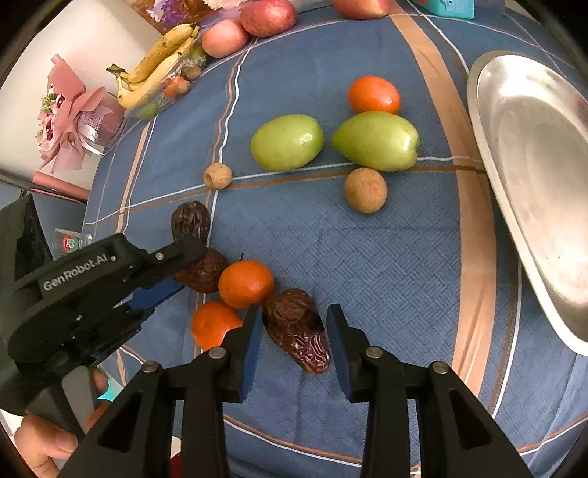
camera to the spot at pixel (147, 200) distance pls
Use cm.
The depth is 24.8cm.

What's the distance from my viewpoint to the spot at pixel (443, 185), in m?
About 0.111m from the camera.

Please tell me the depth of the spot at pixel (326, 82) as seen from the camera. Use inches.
Roughly 5.9in.

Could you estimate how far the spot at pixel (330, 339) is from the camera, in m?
It's about 0.100m away.

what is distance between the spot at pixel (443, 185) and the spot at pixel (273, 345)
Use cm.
That's roughly 15.2cm.

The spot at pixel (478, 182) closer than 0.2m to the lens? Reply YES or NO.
YES

